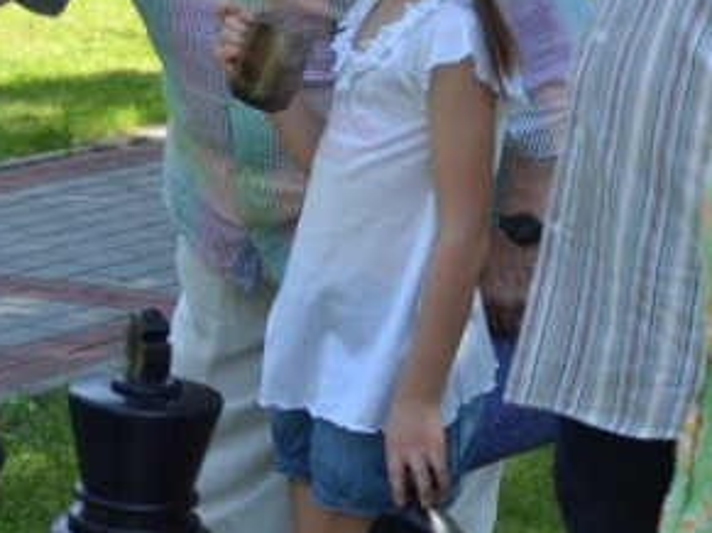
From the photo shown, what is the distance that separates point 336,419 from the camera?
542 centimetres

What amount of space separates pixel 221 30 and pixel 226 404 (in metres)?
0.89

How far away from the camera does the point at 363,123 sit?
5.46m

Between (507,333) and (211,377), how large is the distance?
750 mm

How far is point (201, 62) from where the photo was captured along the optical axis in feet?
19.6

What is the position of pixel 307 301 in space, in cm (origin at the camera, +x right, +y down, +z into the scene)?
(-6, 4, 548)

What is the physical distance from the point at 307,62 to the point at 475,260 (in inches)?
18.8

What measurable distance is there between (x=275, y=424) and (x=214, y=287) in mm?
611

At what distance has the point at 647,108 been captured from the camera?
15.3 feet

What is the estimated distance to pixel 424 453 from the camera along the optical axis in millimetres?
5283

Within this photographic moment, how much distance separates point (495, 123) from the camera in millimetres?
5351

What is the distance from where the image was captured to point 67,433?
865cm

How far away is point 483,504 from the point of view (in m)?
6.17

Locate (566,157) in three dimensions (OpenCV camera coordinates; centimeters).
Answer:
(23, -12, 484)

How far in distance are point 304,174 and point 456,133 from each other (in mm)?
671

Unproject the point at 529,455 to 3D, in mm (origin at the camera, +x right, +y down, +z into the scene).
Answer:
(350, 382, 8803)

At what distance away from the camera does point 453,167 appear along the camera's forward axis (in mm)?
5274

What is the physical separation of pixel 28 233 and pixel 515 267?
6.27 metres
